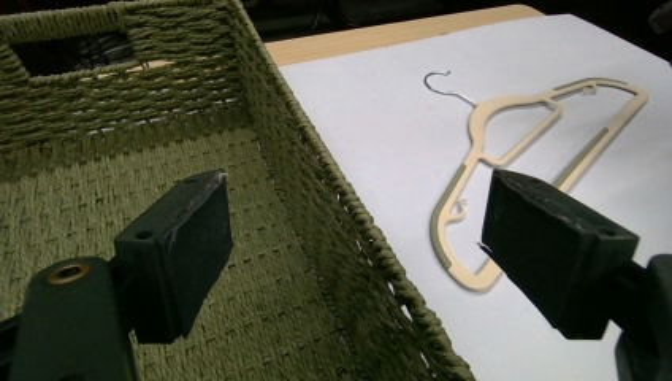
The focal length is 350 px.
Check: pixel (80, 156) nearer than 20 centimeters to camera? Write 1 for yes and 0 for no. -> 0
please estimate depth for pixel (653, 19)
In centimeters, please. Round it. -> 33 centimeters.
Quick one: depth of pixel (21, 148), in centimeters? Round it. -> 31 centimeters.
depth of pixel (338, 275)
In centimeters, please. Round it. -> 20 centimeters.
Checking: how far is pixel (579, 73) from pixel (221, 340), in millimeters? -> 557 millimeters.
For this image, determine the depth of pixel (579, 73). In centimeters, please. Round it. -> 48 centimeters.
